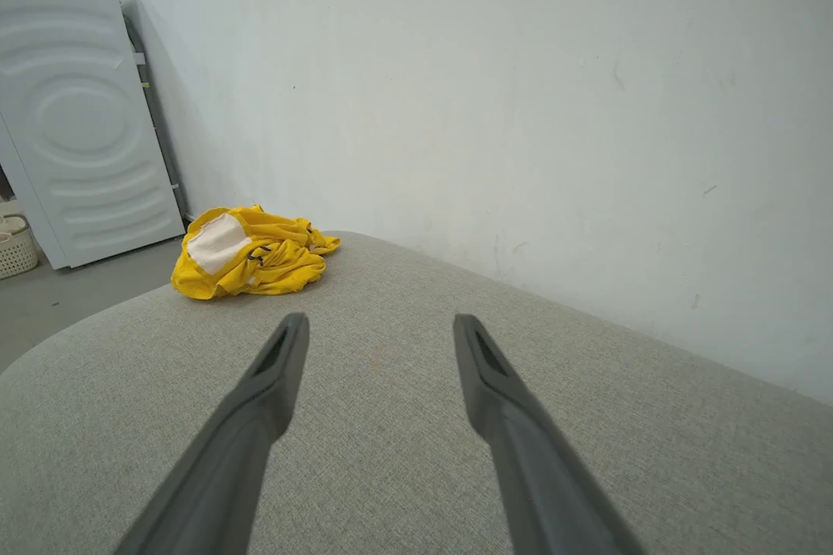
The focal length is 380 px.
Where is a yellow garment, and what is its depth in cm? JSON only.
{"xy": [252, 251], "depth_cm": 41.7}
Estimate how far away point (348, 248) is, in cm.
56.8
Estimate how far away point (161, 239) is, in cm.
160.6
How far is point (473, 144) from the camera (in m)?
0.568
